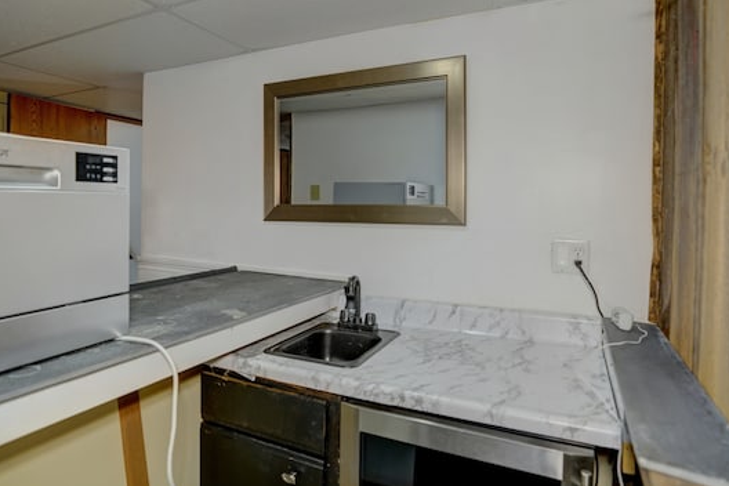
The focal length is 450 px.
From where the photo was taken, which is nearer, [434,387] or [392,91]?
[434,387]

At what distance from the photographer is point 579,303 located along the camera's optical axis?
1546 millimetres

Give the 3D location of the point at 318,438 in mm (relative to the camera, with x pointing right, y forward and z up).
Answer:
(-129, 1215, -538)

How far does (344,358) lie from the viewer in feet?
5.46

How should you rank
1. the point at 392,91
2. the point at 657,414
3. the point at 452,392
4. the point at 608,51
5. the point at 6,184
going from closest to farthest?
the point at 6,184 < the point at 657,414 < the point at 452,392 < the point at 608,51 < the point at 392,91

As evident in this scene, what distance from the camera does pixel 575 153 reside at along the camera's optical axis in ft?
5.04

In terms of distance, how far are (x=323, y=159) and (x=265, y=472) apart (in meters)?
1.24

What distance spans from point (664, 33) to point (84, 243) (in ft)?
5.49

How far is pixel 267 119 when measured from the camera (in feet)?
6.60

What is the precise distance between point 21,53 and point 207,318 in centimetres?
175

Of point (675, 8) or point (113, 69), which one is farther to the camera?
point (113, 69)

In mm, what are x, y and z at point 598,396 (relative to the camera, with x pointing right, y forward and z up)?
(577, 1135, -382)

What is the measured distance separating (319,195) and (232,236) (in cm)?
51

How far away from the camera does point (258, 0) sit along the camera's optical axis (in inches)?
60.2

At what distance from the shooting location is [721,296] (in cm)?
88

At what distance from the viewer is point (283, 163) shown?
2.01 meters

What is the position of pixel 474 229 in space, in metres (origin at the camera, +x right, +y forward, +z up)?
(0.40, 1.67, 0.05)

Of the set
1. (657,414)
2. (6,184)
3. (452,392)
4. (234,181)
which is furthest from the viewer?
(234,181)

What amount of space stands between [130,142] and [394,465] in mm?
3311

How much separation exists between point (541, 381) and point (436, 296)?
0.57 metres

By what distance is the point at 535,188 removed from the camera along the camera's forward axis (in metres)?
1.59

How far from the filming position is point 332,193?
6.31 feet

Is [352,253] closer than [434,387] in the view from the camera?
No
